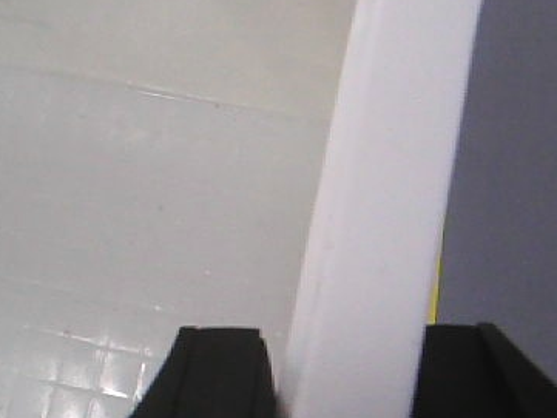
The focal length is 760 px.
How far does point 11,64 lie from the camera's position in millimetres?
339

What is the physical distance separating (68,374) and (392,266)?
0.827 feet

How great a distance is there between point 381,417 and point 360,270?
0.060ft

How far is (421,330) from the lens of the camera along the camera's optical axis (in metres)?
0.10

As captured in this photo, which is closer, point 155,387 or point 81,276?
point 155,387

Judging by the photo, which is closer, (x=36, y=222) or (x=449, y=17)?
(x=449, y=17)

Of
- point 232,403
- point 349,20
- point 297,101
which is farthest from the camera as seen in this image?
point 297,101

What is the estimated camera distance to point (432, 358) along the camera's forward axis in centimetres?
10.3

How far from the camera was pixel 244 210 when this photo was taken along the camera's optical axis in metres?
0.32

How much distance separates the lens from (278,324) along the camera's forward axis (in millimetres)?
316

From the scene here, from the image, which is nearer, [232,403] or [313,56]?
[232,403]

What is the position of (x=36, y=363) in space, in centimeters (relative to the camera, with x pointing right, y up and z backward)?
(-9.8, -6.3, -32.5)

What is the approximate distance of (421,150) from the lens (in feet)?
0.33

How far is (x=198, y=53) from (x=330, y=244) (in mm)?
175

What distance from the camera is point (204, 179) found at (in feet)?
1.06

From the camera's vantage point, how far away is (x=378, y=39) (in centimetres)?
10.7

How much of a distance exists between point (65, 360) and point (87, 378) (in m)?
0.01

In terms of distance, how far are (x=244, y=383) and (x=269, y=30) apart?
5.57 inches

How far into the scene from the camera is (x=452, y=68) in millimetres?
105

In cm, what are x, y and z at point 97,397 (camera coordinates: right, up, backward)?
(-7.2, -7.5, -31.8)

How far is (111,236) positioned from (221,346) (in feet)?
0.76

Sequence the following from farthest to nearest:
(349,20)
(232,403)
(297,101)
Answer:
(297,101) → (349,20) → (232,403)

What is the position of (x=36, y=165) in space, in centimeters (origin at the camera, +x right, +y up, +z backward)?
(-10.5, 1.9, -34.2)
